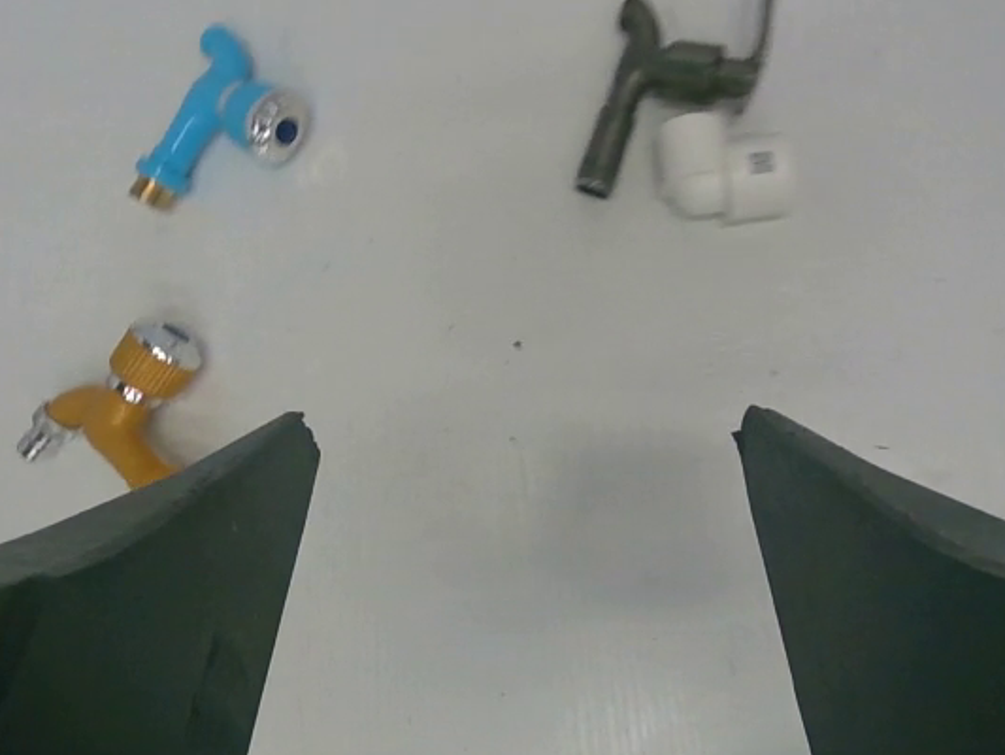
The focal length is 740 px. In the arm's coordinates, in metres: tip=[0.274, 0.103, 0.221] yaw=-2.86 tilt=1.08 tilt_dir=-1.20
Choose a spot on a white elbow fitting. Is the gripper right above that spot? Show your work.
White elbow fitting: at (740, 178)
Where the gripper would land: (604, 457)
Offset right in the picture ≈ 0.065 m
Offset up in the picture ≈ 0.122 m
Picture right, in the arm's axes = (cos(yaw), sin(yaw)) = (cos(-2.86), sin(-2.86)) = (-0.961, -0.278)
Picture up, in the arm's axes = (-sin(yaw), cos(yaw)) = (0.278, -0.961)
Move = offset right * picture right + offset up * picture up = 0.065 * (-0.961, -0.278) + 0.122 * (0.278, -0.961) = (-0.029, -0.135) m
Target = tip + move = (0.274, 0.103) + (-0.029, -0.135) = (0.245, -0.032) m
Length of the move = sqrt((-0.029)^2 + (-0.135)^2) = 0.138 m
Lined up (within 0.02 m)? 0.138 >= 0.02, so no
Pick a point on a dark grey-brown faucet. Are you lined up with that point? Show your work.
Dark grey-brown faucet: at (685, 72)
Where the gripper would land: (604, 457)
Offset right in the picture ≈ 0.045 m
Offset up in the picture ≈ 0.181 m
Picture right, in the arm's axes = (cos(yaw), sin(yaw)) = (cos(-2.86), sin(-2.86)) = (-0.961, -0.278)
Picture up, in the arm's axes = (-sin(yaw), cos(yaw)) = (0.278, -0.961)
Move = offset right * picture right + offset up * picture up = 0.045 * (-0.961, -0.278) + 0.181 * (0.278, -0.961) = (0.007, -0.186) m
Target = tip + move = (0.274, 0.103) + (0.007, -0.186) = (0.281, -0.083) m
Length of the move = sqrt(0.007^2 + (-0.186)^2) = 0.186 m
Lined up (within 0.02 m)? 0.186 >= 0.02, so no
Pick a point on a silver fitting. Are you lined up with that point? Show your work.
Silver fitting: at (48, 436)
Where the gripper would land: (604, 457)
Offset right in the picture ≈ -0.301 m
Offset up in the picture ≈ 0.013 m
Picture right, in the arm's axes = (cos(yaw), sin(yaw)) = (cos(-2.86), sin(-2.86)) = (-0.961, -0.278)
Picture up, in the arm's axes = (-sin(yaw), cos(yaw)) = (0.278, -0.961)
Move = offset right * picture right + offset up * picture up = -0.301 * (-0.961, -0.278) + 0.013 * (0.278, -0.961) = (0.293, 0.071) m
Target = tip + move = (0.274, 0.103) + (0.293, 0.071) = (0.567, 0.174) m
Length of the move = sqrt(0.293^2 + 0.071^2) = 0.301 m
Lined up (within 0.02 m)? 0.301 >= 0.02, so no
